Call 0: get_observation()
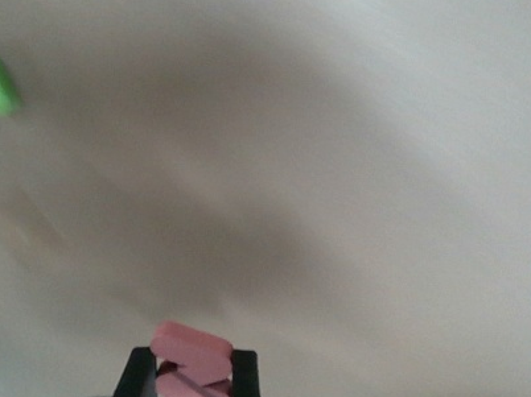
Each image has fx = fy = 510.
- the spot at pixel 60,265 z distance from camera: 201 mm
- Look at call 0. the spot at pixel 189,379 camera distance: 154 mm
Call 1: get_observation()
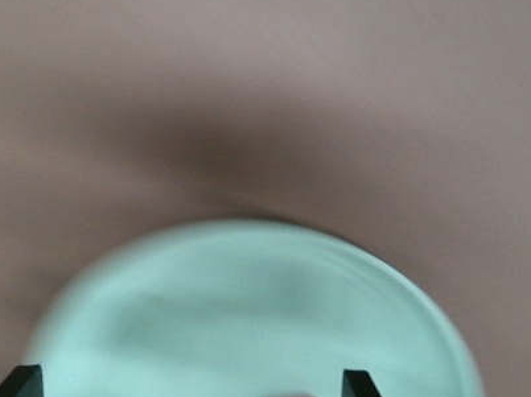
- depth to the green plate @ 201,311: 233 mm
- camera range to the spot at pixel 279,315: 234 mm
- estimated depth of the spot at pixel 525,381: 249 mm
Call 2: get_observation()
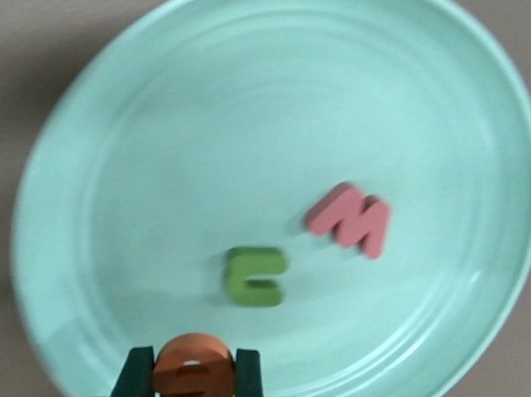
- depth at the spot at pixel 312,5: 172 mm
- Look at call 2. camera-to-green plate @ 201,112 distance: 184 mm
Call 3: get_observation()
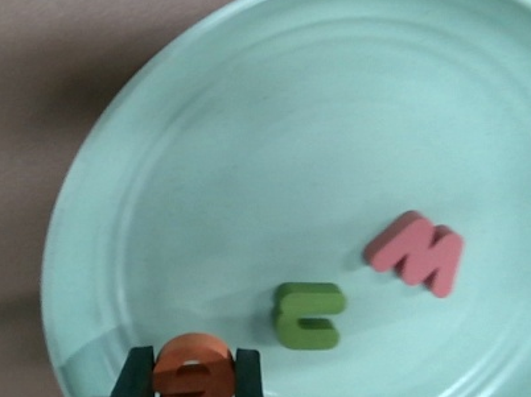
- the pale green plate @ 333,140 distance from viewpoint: 171 mm
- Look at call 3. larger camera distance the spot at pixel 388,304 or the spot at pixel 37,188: the spot at pixel 388,304
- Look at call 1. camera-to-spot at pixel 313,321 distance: 235 mm
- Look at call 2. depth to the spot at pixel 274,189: 201 mm
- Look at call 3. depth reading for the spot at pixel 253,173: 169 mm
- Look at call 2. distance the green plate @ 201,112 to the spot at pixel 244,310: 85 mm
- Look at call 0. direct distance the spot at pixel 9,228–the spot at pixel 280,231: 107 mm
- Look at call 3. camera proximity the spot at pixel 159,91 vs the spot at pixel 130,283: the spot at pixel 159,91
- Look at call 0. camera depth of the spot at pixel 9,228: 196 mm
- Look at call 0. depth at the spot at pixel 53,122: 182 mm
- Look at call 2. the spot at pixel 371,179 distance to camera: 210 mm
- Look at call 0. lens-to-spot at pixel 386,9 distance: 171 mm
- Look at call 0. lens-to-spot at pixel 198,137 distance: 184 mm
